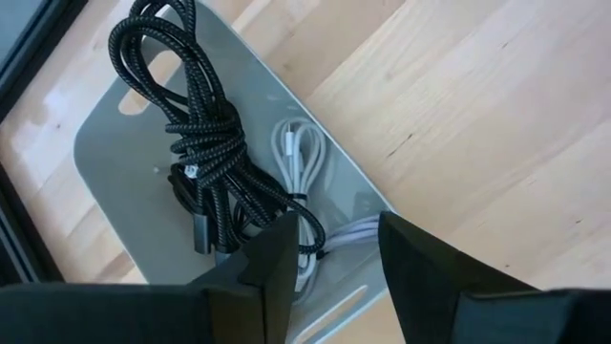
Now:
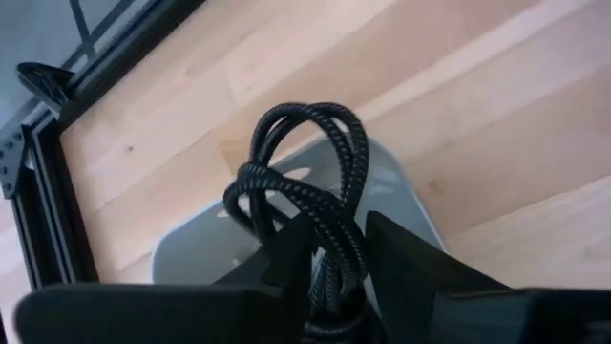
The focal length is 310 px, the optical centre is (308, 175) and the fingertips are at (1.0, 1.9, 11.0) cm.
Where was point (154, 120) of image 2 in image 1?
[75, 95]
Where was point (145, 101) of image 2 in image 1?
[64, 82]
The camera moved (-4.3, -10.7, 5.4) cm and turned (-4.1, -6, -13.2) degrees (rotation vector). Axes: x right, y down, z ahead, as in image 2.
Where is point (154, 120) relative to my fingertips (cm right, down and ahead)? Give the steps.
In image 1: (75, 95)
Lens distortion: small
With the camera's turn undone = (75, 95) rotated by (4.1, 6, 13.2) degrees = (142, 31)
Parallax in y = 31 − 120 = -89 px
Pixels from centre = 31 − 175 = -144 px
Depth = (focal length × move down − pixels from centre × move ahead) ÷ parallax = (310 × (-10.7) − (-144) × 5.4) ÷ (-89) = (-3317 − (-777.6)) ÷ (-89) = -2539.4 ÷ (-89) = 28.5 cm
Right of the camera = (x − centre x) × depth ÷ focal length = (154 − 308) × 28.5 ÷ 310 = -14.2 cm
Down from the camera = (y − centre y) × depth ÷ focal length = (120 − 175) × 28.5 ÷ 310 = -5.1 cm
From the fingertips = (right, down, depth) − fingertips = (-14.2, -5.1, 28.5) − (1.0, 1.9, 11.0) = (-15.2, -7.0, 17.5) cm
Between the fingers? no
